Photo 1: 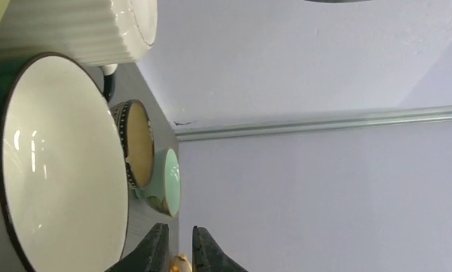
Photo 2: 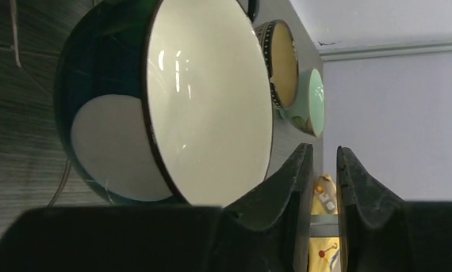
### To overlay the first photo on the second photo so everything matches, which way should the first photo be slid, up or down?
up

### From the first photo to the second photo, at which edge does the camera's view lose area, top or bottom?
top

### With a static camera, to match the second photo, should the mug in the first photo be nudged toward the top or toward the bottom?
toward the top

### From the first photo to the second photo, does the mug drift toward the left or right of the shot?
right

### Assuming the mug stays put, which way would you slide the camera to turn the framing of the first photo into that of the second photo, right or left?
left

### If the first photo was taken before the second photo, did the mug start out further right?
no

